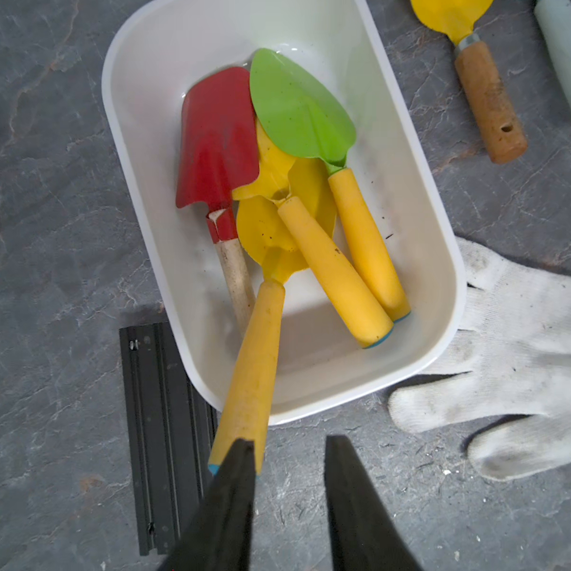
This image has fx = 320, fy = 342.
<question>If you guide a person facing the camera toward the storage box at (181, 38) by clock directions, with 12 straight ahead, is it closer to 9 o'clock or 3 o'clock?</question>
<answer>3 o'clock</answer>
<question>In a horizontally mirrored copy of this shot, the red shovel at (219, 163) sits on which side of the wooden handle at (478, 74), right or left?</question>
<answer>Right</answer>
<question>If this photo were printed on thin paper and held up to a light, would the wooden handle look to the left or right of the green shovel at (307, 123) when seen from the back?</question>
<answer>Left</answer>
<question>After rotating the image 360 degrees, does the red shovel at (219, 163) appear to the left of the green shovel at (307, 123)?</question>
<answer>Yes</answer>
